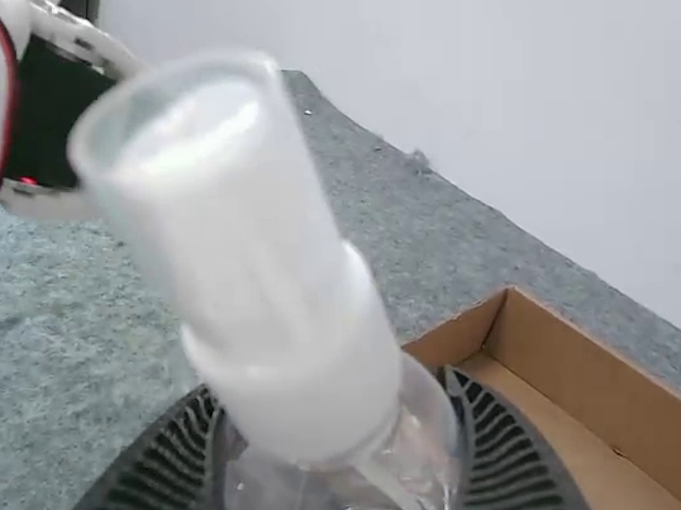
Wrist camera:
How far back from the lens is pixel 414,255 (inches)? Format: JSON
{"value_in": 19}

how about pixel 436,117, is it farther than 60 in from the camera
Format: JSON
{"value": false}

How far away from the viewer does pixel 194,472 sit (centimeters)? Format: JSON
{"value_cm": 9}

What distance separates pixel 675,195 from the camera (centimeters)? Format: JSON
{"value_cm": 45}

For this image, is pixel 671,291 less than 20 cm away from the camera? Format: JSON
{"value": false}

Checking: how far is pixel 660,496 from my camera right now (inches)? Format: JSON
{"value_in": 12}

